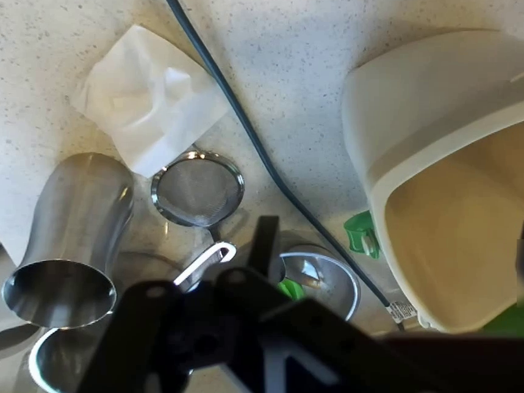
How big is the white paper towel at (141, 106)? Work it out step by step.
Physical span ≈ 10.6 cm
Edge pixels: (111, 137), (190, 58)
Span in pixels = √((190 − 111)² + (137 − 58)²) = 112 px
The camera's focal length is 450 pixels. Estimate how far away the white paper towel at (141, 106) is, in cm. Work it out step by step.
Depth = focal length × physical span ÷ span in pixels = 450 × 10.6 ÷ 112 = 42.6 cm
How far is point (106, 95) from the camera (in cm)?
42.0
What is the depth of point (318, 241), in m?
0.604
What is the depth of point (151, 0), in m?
0.394
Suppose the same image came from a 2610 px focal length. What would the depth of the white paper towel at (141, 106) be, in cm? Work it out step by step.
Depth = focal length × physical span ÷ span in pixels = 2610 × 10.6 ÷ 112 = 247.0 cm
